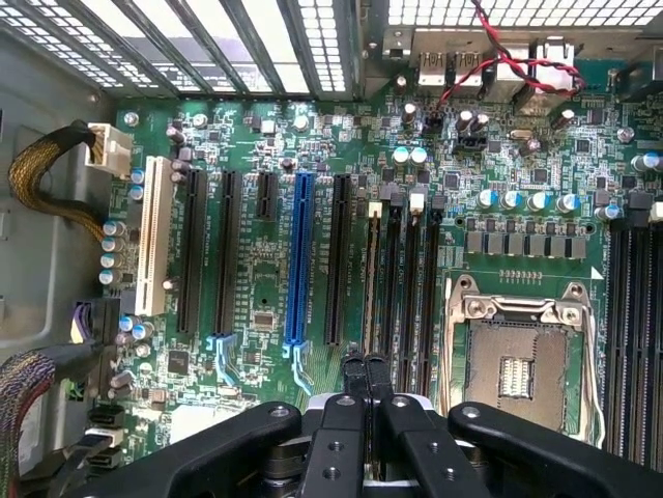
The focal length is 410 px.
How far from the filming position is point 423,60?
0.675ft

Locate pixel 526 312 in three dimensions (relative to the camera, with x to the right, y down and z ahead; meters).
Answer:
(0.102, 0.031, 0.210)

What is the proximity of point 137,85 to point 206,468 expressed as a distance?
21.0 centimetres

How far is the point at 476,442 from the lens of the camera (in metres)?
0.096

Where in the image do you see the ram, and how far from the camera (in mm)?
(372, 281), 215 mm

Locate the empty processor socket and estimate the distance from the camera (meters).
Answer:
(518, 363), 0.210 meters

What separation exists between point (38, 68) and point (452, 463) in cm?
23.6

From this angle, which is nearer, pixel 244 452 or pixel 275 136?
pixel 244 452

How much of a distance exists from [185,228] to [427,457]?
0.179 m

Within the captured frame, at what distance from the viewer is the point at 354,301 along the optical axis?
220mm

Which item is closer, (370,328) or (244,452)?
(244,452)

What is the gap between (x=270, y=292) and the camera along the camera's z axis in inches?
8.90

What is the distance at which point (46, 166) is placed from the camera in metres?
0.169

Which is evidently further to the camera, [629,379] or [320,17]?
[629,379]

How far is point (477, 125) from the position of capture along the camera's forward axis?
0.689 feet

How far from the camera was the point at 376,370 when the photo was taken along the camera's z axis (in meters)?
0.141

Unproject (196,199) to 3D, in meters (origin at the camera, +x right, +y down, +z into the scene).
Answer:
(-0.073, -0.029, 0.221)

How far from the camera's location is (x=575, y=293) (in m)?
0.211

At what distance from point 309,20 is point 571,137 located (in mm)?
151
